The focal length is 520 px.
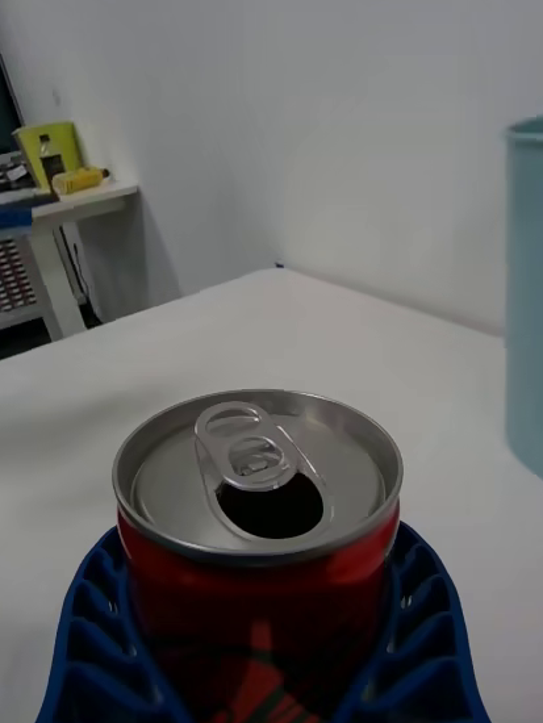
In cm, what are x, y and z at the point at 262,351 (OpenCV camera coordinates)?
(-1.1, -1.2, 61.6)

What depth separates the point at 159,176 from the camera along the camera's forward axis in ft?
4.293

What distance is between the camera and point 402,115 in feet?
1.868

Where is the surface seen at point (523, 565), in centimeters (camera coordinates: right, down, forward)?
(14.5, 11.8, 30.1)

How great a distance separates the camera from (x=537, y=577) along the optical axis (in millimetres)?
293

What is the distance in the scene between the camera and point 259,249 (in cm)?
98.3

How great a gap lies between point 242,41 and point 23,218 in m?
0.576

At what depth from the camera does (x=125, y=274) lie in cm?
206.4

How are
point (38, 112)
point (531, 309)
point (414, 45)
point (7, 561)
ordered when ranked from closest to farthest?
point (531, 309), point (7, 561), point (414, 45), point (38, 112)

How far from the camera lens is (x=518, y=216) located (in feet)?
1.000

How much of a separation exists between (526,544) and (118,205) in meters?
1.531

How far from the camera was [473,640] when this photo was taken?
0.266 metres

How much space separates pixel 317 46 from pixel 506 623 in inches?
25.81

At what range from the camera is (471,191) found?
0.533 metres

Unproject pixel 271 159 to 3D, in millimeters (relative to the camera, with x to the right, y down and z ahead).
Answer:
(0, -328, 832)

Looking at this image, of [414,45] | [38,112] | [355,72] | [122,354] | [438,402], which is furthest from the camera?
[38,112]

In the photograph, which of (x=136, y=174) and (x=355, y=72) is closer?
(x=355, y=72)

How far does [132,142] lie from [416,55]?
1.069 metres

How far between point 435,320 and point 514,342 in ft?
0.875

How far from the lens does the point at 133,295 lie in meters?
2.078

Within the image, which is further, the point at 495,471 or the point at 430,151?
the point at 430,151

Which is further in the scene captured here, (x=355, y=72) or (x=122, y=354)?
(x=122, y=354)

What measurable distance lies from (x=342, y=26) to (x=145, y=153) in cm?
86.6
